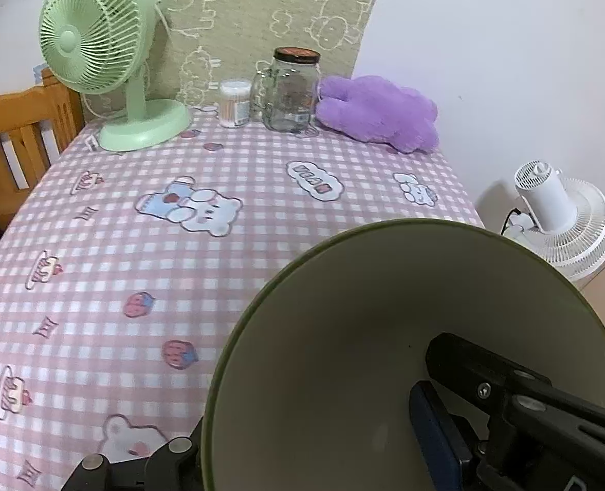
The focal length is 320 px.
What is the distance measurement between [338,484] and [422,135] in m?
0.551

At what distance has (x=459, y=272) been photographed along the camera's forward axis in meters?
0.095

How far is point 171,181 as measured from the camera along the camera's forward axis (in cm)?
39.0

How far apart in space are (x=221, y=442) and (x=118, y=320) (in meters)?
0.249

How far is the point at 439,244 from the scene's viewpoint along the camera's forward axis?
0.090m

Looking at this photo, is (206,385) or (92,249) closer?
(206,385)

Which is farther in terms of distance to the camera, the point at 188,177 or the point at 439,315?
the point at 188,177

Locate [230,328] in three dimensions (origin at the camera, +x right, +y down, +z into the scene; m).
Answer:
(-0.064, 0.071, 0.264)

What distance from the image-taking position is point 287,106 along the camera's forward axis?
473 mm

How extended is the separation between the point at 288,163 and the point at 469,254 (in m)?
0.386

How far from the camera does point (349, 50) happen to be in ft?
1.636

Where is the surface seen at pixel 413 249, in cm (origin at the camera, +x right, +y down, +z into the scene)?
(3.3, 0.1, 9.1)

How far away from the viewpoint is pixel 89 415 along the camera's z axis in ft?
0.617

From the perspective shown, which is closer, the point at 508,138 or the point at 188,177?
the point at 188,177

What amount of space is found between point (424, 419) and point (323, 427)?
3.5cm

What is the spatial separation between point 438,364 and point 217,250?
0.264m

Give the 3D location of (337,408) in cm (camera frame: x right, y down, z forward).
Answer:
(1.1, 5.6, 9.8)

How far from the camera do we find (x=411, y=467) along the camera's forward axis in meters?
0.093

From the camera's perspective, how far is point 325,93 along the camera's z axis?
51.9 centimetres

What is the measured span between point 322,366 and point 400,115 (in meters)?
0.508

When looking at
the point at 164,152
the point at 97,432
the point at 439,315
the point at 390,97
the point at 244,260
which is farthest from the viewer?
the point at 390,97

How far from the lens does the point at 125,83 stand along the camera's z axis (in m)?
0.407

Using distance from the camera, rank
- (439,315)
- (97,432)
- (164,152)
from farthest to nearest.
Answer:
1. (164,152)
2. (97,432)
3. (439,315)
